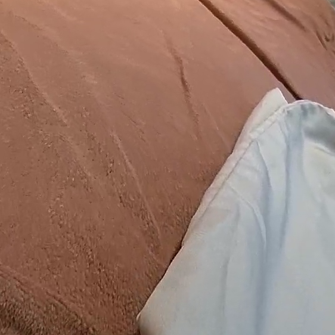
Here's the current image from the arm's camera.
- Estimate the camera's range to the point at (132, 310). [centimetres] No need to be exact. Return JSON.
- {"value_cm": 12}
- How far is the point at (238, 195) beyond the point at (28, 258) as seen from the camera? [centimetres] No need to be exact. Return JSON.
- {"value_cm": 4}
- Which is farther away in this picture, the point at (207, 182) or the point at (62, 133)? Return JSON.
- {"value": "point at (207, 182)"}
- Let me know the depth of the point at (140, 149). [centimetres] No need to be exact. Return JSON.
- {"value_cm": 17}
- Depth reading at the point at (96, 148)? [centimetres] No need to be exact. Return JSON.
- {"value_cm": 16}
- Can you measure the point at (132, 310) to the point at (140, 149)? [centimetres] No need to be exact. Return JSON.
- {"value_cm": 8}
